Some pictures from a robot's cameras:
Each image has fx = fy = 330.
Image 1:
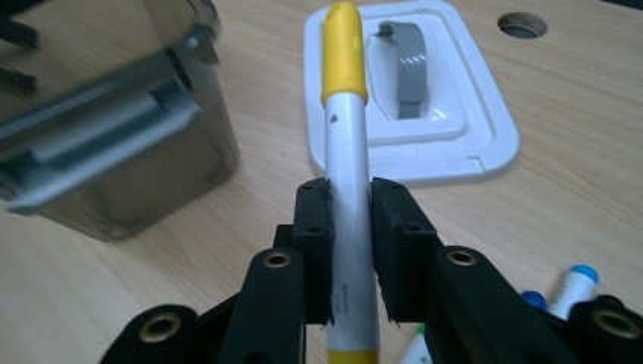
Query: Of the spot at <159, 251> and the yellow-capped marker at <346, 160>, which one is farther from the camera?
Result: the spot at <159, 251>
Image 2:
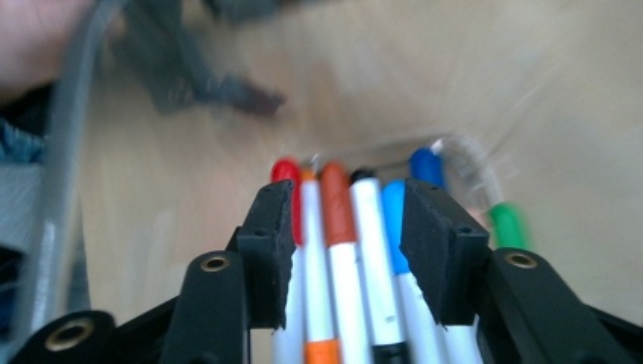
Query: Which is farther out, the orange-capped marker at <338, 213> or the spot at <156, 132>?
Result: the spot at <156, 132>
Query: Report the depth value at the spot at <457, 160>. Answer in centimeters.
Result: around 19.0 centimeters
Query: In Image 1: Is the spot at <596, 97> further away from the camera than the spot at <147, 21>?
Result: no
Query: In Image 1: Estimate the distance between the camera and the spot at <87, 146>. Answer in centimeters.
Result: around 15.6 centimeters
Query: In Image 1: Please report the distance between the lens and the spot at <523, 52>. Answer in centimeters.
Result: around 32.9 centimeters
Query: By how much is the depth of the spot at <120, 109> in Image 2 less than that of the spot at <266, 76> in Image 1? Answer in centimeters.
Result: 9.1 centimeters
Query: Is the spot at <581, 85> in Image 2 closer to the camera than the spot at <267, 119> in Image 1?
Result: yes
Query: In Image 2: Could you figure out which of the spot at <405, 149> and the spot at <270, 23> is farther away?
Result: the spot at <270, 23>
